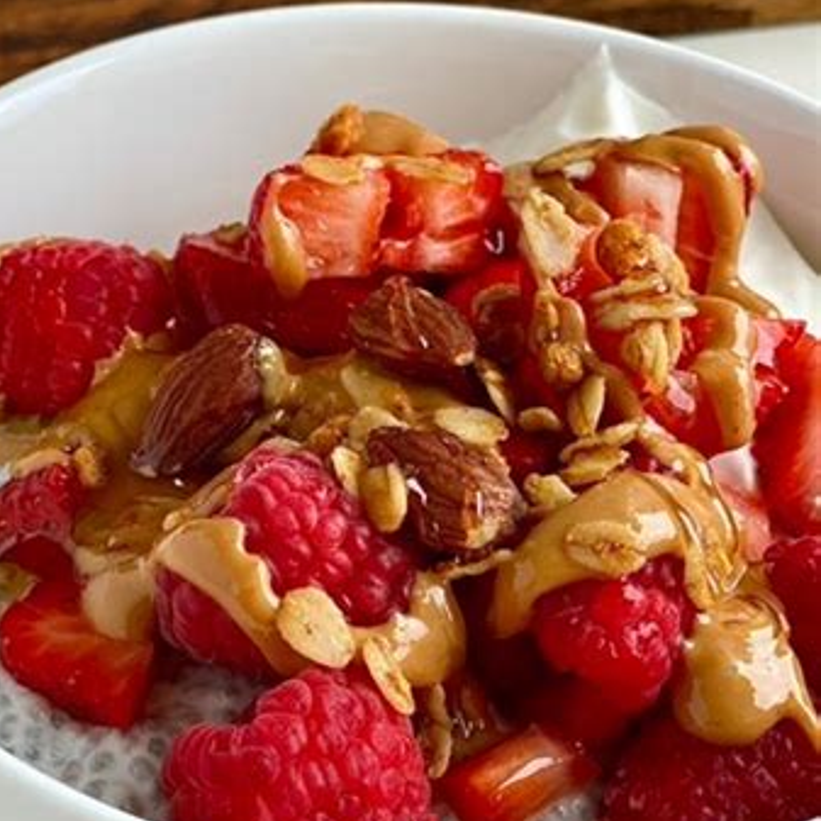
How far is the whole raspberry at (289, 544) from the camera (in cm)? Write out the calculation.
Edge pixels: (234, 467), (386, 621)
Actual span ~ 2.3 cm
Apparent span = sqrt((386 - 234)**2 + (621 - 467)**2) = 216 px
Focal length ~ 3840 px
Depth = focal length * actual span / apparent span = 3840 * 2.3 / 216 = 40.9 cm
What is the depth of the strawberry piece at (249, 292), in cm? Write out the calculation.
Edge pixels: (172, 262), (348, 330)
Actual span ~ 2.1 cm
Apparent span = sqrt((348 - 172)**2 + (330 - 262)**2) = 189 px
Depth = focal length * actual span / apparent span = 3840 * 2.1 / 189 = 42.7 cm
